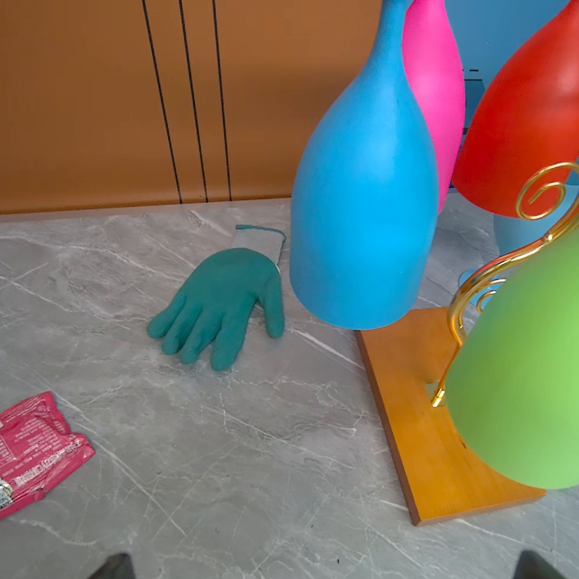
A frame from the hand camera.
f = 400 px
(1) In the camera's view, which way would the pink packet at (30, 452) need to slide to line up with the teal glove at (235, 279): right or left?
Solution: right
(2) To push the teal glove at (235, 279) toward the pink packet at (30, 452), should I put my hand on the left or right side of the teal glove at (235, 279), as seen from the camera?
Solution: right
